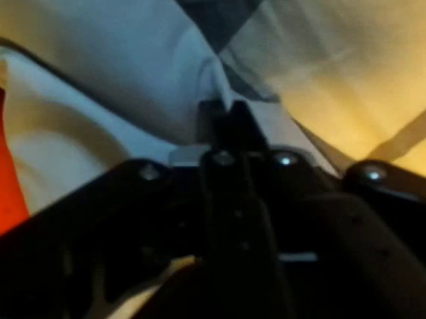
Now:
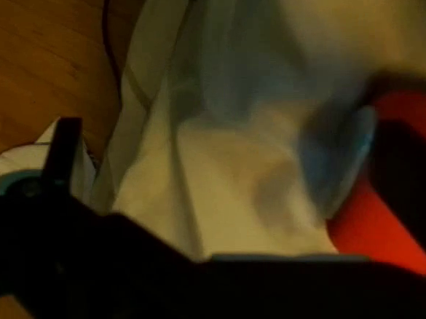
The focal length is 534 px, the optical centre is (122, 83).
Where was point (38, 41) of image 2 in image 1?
out of view
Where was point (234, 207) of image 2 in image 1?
out of view
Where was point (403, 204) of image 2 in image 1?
on the gripper
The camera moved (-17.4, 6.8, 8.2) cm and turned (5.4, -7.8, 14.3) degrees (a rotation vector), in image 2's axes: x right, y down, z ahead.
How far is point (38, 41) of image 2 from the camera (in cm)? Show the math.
In image 1: out of view, so can't triangulate
Estimated depth: about 107.5 cm
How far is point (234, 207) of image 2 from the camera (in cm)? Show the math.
In image 1: out of view, so can't triangulate
Estimated depth: about 26.3 cm
